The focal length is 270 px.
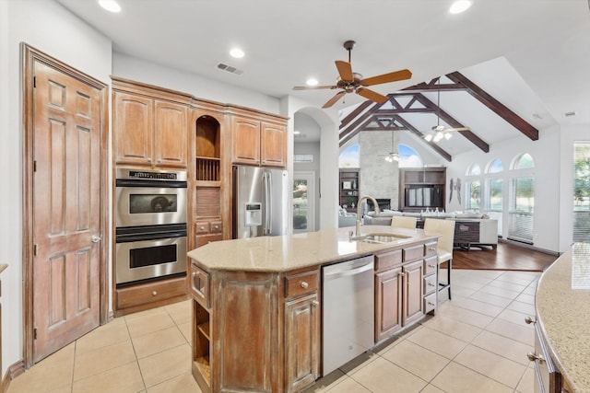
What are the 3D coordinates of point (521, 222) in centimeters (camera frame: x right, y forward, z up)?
(611, 720, -70)

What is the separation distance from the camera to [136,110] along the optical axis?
9.80 feet

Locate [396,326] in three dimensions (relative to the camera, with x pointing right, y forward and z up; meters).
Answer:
(0.93, 2.43, -1.18)

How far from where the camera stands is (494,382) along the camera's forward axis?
1.93m

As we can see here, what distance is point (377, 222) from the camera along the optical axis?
663cm

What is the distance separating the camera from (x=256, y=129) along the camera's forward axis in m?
4.01

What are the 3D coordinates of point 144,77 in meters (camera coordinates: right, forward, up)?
(-1.90, 3.36, 1.50)

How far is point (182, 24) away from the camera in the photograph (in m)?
2.62

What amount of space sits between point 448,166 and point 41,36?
12.6 metres

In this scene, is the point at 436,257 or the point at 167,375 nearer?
the point at 167,375

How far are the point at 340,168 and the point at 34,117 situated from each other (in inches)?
422

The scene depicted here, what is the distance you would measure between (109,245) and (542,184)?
28.3 ft

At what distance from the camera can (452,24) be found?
2551 mm

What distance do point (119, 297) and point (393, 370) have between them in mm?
2799

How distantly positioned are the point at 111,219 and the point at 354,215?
6.79 metres

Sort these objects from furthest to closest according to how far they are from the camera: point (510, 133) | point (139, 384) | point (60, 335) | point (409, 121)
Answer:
point (409, 121) > point (510, 133) > point (60, 335) > point (139, 384)

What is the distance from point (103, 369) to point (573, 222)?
333 inches

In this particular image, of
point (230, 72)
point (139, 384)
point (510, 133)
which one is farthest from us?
point (510, 133)

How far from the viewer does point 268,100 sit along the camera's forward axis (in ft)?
15.0

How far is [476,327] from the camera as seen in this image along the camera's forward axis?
2.74 metres

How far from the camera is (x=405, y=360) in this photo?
7.17 ft

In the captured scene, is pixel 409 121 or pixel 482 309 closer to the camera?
pixel 482 309

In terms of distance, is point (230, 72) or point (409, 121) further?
point (409, 121)
